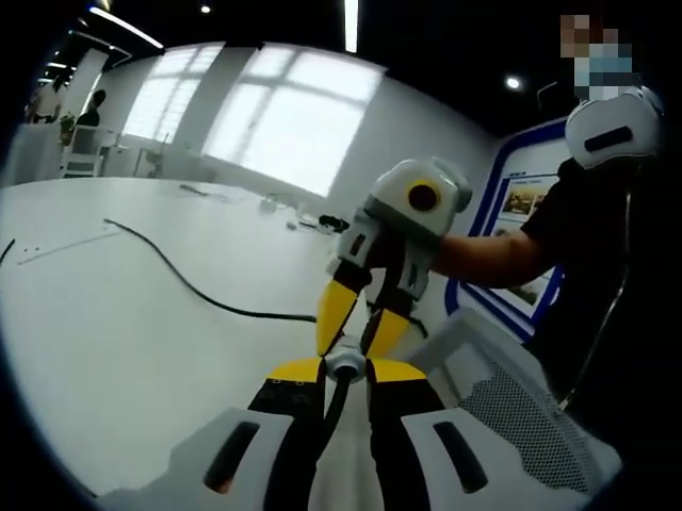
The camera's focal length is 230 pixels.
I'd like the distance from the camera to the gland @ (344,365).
About 112 millimeters from the camera.
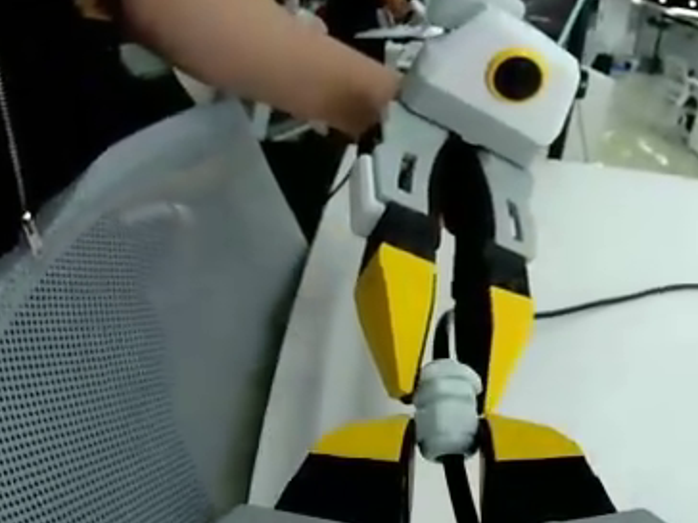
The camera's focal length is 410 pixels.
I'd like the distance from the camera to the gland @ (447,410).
About 108 millimeters from the camera.
